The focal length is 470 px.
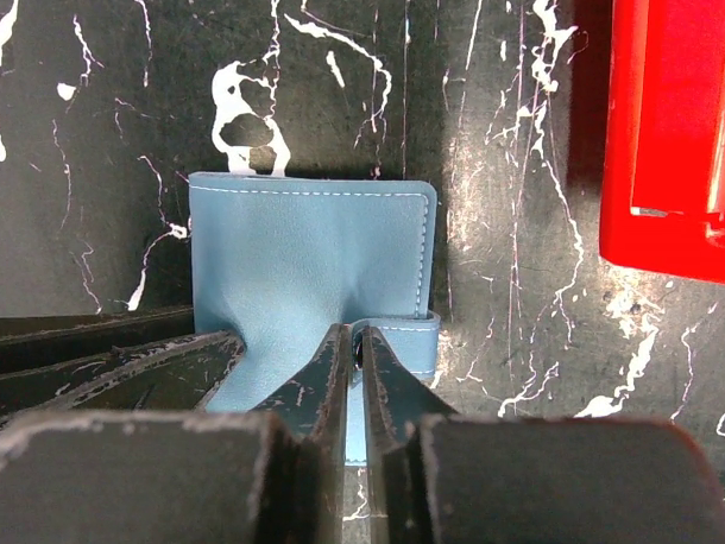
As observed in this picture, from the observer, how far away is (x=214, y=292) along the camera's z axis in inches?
6.09

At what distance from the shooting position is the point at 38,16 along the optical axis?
14.9 cm

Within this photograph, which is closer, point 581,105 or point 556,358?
point 581,105

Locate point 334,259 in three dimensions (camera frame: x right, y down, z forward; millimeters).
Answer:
(-9, -4, 149)

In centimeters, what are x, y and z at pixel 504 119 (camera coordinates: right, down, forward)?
(4.5, -4.8, 14.8)

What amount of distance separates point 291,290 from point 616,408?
0.423 ft

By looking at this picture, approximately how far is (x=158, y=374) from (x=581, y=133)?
148 millimetres

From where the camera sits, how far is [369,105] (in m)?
0.15

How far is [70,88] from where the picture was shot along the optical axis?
15.4cm

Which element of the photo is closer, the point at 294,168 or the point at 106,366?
the point at 106,366

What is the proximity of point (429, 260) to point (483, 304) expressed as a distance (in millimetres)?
32

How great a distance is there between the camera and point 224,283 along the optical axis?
0.503 feet

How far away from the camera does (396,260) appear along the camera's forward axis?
147 millimetres

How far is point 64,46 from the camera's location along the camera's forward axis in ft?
0.49

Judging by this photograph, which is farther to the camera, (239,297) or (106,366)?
(239,297)

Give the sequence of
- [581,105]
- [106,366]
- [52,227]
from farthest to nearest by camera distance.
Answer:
[52,227] → [581,105] → [106,366]

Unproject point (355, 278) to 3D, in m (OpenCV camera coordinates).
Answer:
(-0.002, 0.002, 0.150)

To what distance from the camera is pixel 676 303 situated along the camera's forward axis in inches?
6.33

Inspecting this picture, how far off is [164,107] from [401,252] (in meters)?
0.09

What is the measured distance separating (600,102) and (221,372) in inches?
5.85

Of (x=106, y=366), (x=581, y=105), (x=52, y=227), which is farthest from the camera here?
(x=52, y=227)

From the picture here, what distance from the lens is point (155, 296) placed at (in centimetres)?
17.4
